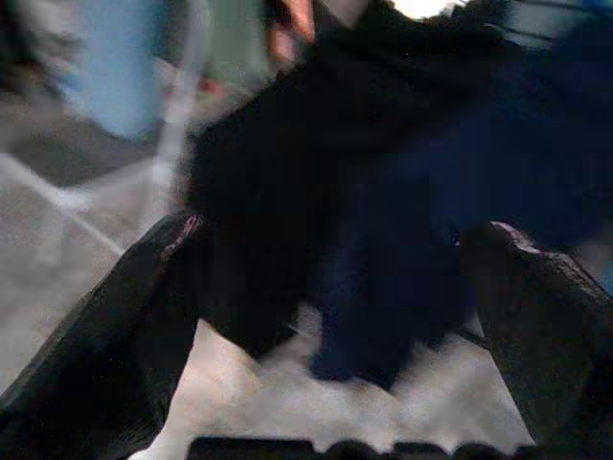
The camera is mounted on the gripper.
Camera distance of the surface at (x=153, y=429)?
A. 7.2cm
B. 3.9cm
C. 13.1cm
A
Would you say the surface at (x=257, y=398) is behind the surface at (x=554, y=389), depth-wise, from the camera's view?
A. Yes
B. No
A
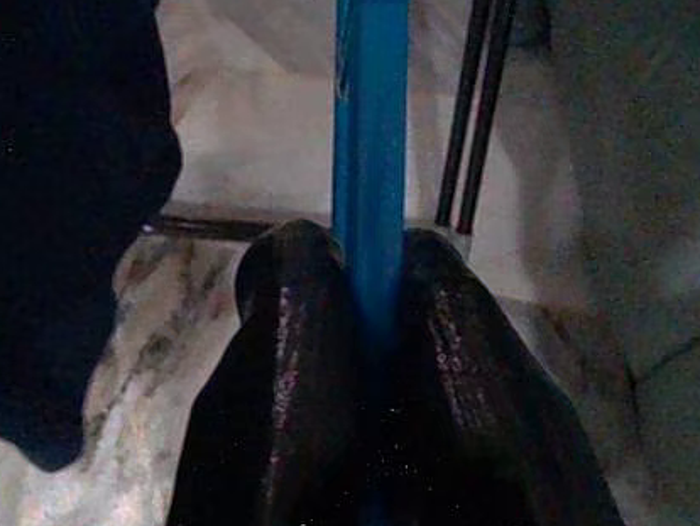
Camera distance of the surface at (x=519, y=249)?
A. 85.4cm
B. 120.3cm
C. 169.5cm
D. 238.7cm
A
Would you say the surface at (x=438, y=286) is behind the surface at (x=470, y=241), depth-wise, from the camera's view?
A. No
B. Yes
A
